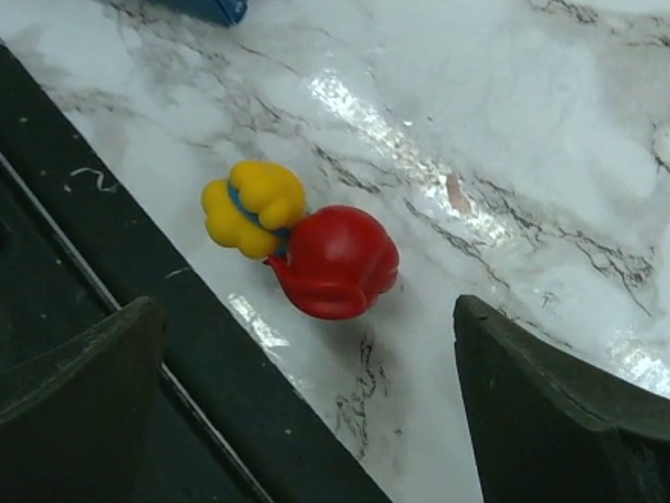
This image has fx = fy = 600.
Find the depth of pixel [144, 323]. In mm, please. 134mm from the camera.
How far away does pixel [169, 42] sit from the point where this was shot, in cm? That's 25.1cm.
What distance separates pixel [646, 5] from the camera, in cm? About 21.4cm from the camera.
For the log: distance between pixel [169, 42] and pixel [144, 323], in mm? My estimate is 160mm.
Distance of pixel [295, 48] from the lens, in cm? Somewhere near 23.9cm.
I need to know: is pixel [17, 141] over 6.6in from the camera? yes
